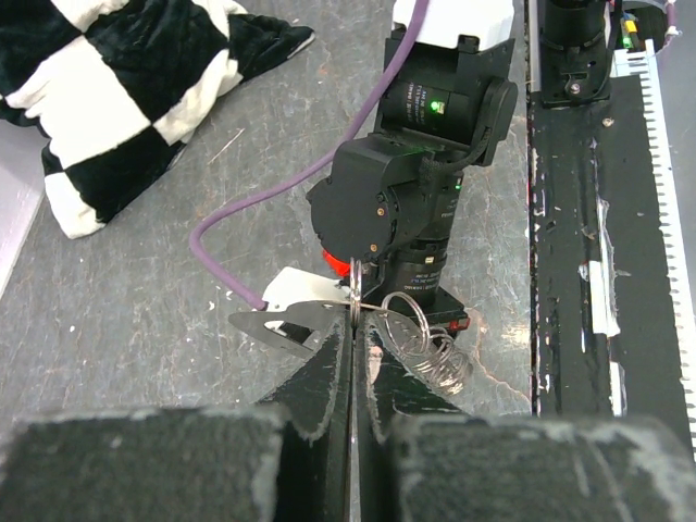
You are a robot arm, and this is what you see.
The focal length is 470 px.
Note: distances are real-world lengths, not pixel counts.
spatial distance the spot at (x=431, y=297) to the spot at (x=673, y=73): 38cm
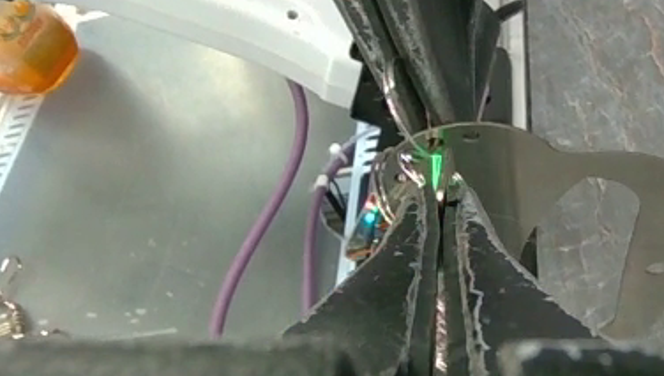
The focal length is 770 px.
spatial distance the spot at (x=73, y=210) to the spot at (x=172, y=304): 15cm
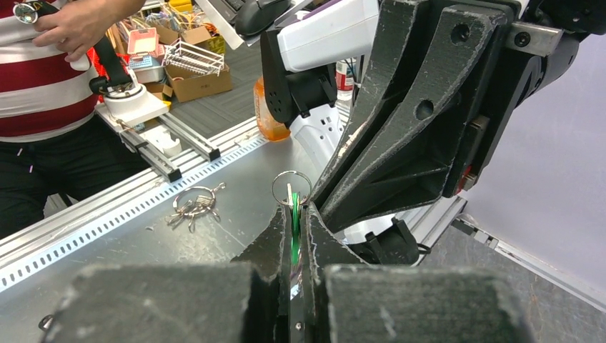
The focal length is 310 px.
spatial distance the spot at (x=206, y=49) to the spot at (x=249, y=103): 67cm
